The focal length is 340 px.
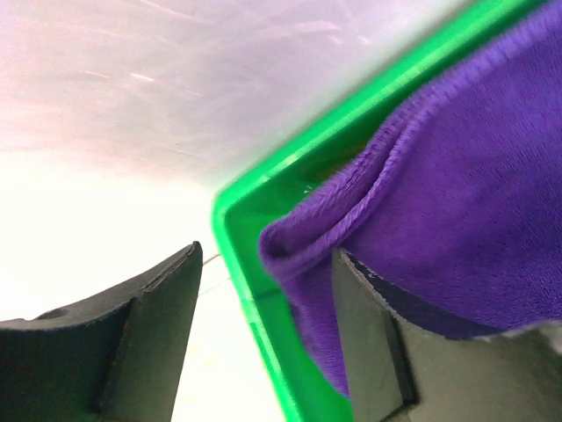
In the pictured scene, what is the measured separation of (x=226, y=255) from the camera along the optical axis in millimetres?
194

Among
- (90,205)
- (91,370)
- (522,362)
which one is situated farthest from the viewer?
(90,205)

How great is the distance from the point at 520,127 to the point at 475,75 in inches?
1.12

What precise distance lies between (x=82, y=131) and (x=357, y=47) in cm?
10.7

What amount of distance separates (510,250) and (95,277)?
0.252 m

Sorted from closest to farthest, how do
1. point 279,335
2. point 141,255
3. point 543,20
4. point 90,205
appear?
point 543,20
point 90,205
point 279,335
point 141,255

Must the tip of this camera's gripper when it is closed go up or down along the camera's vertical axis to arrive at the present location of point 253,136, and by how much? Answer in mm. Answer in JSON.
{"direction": "up", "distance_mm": 54}

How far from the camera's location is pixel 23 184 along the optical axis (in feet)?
0.427

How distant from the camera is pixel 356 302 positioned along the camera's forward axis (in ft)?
0.343

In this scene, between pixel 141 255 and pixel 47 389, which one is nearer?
pixel 47 389

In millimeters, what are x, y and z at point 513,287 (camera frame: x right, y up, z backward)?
(99, -32, -144)

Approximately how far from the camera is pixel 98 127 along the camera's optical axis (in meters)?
0.119

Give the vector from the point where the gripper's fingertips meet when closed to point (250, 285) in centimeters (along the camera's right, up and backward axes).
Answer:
(-1.0, -2.2, -4.0)

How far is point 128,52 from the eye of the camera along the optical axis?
0.097 meters

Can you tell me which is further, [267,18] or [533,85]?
[533,85]

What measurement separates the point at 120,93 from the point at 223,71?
0.113ft

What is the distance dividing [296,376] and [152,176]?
0.409 ft

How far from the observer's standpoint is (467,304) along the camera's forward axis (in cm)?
14.8

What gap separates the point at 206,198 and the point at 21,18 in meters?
0.129

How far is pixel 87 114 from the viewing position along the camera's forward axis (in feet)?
0.365

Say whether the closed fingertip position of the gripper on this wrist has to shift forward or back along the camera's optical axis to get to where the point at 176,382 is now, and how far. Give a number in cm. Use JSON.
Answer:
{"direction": "back", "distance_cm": 3.1}

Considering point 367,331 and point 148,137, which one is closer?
point 367,331

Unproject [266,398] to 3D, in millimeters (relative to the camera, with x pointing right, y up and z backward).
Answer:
(-10, -137, -252)

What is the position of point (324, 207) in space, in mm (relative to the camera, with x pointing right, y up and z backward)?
(18, 3, -140)

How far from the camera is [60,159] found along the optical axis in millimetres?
125

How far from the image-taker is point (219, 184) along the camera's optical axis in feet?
0.630

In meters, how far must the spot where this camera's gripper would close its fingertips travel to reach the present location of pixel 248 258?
0.052
